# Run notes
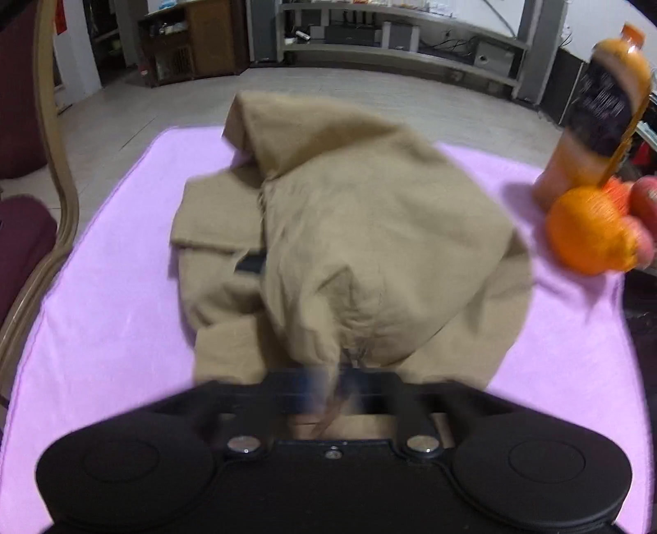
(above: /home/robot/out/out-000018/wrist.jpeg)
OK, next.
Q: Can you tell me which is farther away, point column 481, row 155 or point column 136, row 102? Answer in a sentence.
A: Point column 136, row 102 is the farther one.
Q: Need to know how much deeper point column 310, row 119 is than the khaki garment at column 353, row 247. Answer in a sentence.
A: My estimate is 8.8 centimetres.
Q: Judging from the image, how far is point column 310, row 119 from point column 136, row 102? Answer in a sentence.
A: It comes to 219.6 centimetres.
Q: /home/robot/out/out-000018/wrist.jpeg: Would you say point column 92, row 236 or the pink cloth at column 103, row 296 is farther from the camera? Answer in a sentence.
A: Point column 92, row 236 is the farther one.
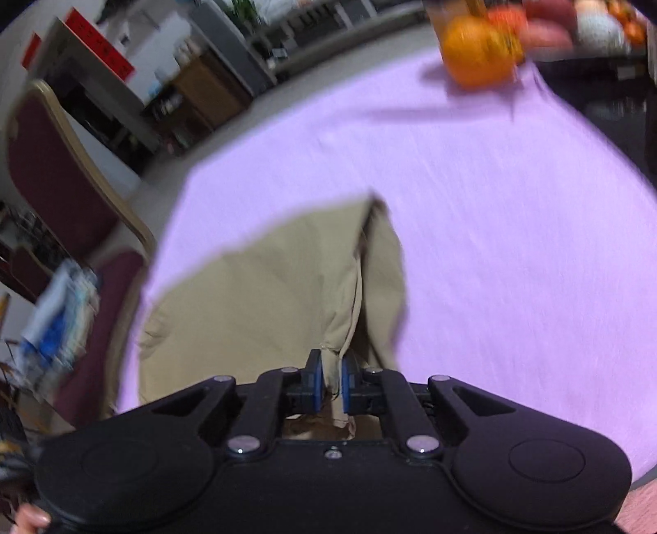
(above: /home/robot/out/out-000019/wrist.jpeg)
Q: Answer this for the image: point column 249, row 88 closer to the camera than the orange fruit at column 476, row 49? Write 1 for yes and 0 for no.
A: 0
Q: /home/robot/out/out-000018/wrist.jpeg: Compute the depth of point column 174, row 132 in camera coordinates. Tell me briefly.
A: 42.2 centimetres, roughly.
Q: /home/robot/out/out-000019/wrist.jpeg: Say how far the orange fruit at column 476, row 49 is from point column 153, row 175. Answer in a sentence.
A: They're about 335.8 centimetres apart.
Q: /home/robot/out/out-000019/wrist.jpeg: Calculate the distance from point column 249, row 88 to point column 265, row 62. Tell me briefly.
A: Best guess: 26.6 centimetres.
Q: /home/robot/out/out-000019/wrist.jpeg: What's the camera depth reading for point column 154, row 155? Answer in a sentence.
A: That's 321.8 centimetres.
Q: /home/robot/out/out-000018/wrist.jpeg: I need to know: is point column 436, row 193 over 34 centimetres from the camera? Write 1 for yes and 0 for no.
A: 0
